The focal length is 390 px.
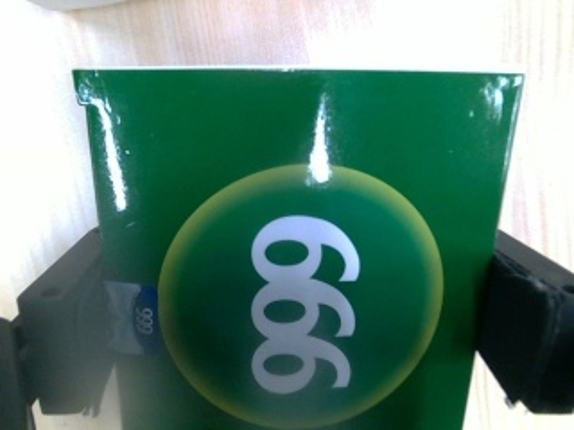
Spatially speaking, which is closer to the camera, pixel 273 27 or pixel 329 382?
pixel 329 382

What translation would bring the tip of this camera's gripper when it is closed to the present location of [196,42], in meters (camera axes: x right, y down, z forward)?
(-0.038, -0.081, 0.051)

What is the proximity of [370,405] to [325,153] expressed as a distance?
0.05 metres

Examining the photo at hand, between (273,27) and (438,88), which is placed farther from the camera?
(273,27)

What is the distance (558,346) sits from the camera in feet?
0.23

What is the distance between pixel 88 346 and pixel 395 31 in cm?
16.7

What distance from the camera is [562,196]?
0.642 ft

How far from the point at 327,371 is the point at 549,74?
174mm

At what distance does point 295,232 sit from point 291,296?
1.3cm

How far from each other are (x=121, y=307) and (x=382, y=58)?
150 mm

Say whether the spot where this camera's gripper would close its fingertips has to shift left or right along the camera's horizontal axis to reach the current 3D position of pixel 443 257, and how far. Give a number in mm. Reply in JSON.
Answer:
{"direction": "right", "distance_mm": 31}

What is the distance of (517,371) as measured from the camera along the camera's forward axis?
2.95 inches

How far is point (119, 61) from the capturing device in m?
0.16

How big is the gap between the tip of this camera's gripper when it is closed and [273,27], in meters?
0.10

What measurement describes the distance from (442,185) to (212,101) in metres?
0.04

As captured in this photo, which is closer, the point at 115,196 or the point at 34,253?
the point at 115,196

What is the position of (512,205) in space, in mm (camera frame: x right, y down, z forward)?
(107, -5, 195)

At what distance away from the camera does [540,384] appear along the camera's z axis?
71 millimetres

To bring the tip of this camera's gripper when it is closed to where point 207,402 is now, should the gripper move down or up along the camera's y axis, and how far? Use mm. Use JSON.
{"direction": "down", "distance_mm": 33}

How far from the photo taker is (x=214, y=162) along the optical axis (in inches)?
2.76

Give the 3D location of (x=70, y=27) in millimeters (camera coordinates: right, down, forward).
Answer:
(-91, -79, 156)

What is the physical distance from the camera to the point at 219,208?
0.07 metres

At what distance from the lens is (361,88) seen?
6.9 cm

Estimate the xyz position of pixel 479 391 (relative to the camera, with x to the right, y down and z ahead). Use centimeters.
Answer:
(10.3, 9.5, 21.8)

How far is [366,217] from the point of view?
0.242 ft
